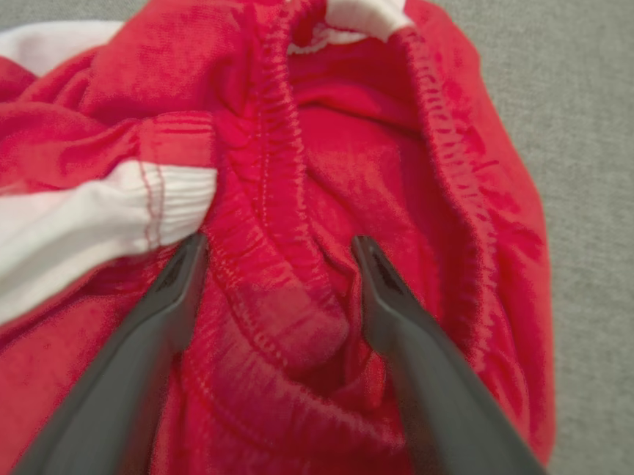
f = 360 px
Question: In this picture, how far from the camera is pixel (414, 332)?
Answer: 0.077 m

Question: Measured from the camera, is pixel (5, 23) farther than pixel (436, 380)?
Answer: yes

Question: Find the depth of pixel (435, 408).
Answer: 0.066 m

Question: Measure the straight-line distance from pixel (435, 408) to pixel (5, 23).
Answer: 0.212 m

Question: How far apart, point to point, are pixel (436, 380) and pixel (414, 332)?
Answer: 0.011 m

